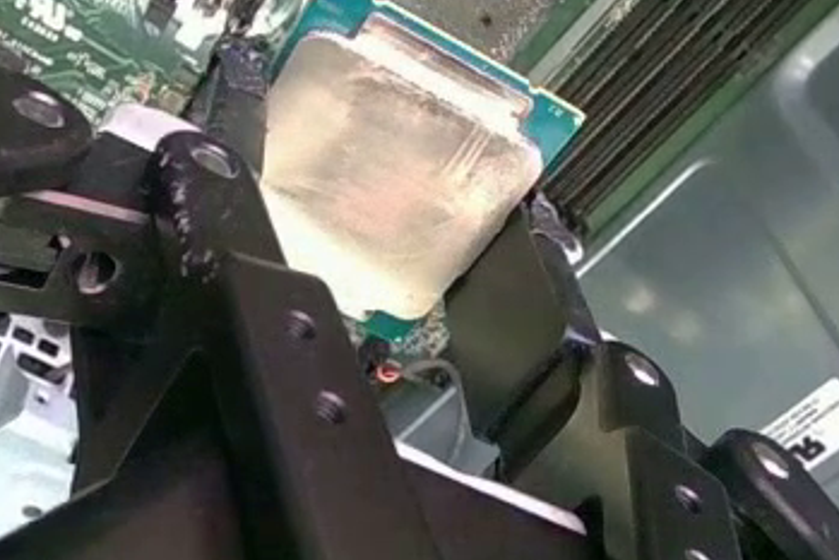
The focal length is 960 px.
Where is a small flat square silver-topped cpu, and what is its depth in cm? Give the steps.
Pixel: (400, 164)
Endpoints: (267, 95), (496, 232)
Span in the image = √((496 - 267)² + (232 - 95)²) = 267 px
Real span ≈ 4.2 cm
Distance from the camera = focal length × real span / span in the image = 960 × 4.2 / 267 = 15.1 cm
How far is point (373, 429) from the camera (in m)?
0.078
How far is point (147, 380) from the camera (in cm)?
9.7
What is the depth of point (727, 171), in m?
0.278
